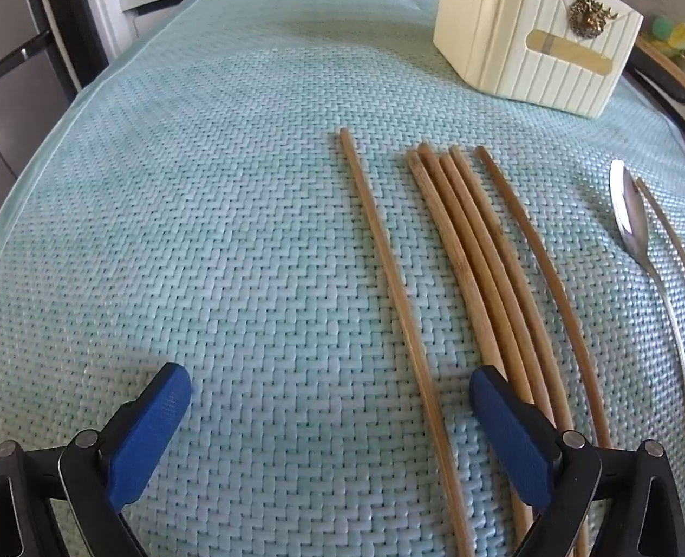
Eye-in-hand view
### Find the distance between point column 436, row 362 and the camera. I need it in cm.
11.5

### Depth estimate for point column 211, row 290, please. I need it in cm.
12.8

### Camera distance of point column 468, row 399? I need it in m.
0.108

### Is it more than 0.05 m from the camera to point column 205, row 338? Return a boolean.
true

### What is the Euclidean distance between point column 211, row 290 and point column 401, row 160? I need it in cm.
11.6

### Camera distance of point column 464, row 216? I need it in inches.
5.7

